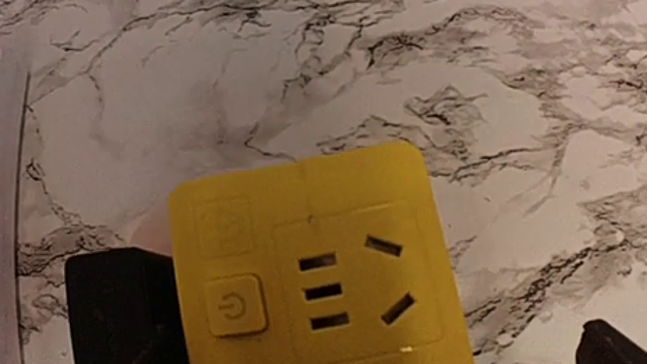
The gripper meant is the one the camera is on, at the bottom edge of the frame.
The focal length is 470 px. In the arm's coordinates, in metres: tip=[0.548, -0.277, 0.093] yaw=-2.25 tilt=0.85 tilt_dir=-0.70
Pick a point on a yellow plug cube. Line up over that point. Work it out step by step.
Yellow plug cube: at (324, 320)
Spot straight below the gripper: (378, 357)
Offset right in the picture: about -0.011 m
Offset up in the picture: about 0.009 m
Picture right, in the arm's axes = (cos(yaw), sin(yaw)) = (cos(-2.25), sin(-2.25)) = (-0.628, -0.778)
Picture up, in the arm's axes = (-sin(yaw), cos(yaw)) = (0.778, -0.628)
Move = offset right * picture right + offset up * picture up = -0.011 * (-0.628, -0.778) + 0.009 * (0.778, -0.628) = (0.014, 0.003) m
New position = tip + move = (0.548, -0.277) + (0.014, 0.003) = (0.562, -0.274) m
Length of the move = sqrt(0.014^2 + 0.003^2) = 0.014 m
Already lined up (within 0.02 m)? 0.014 < 0.02, so yes
